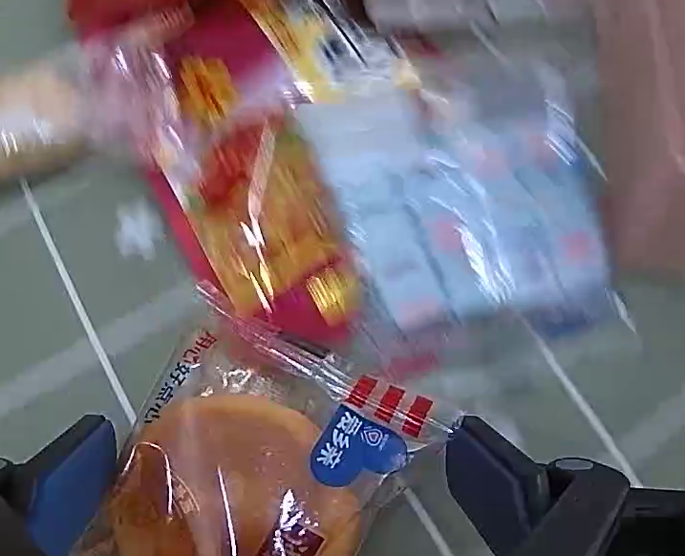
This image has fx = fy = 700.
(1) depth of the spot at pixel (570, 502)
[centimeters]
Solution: 8.4 cm or so.
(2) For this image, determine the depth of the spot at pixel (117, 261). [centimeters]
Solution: It's roughly 19.4 cm from the lens.
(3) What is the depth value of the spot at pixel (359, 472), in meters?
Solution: The camera is 0.127 m from the spot at pixel (359, 472).
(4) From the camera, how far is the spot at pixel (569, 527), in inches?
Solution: Maybe 3.0 in.
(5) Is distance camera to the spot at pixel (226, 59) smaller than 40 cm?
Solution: Yes.
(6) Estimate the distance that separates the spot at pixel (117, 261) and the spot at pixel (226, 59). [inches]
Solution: 2.6 in or so.
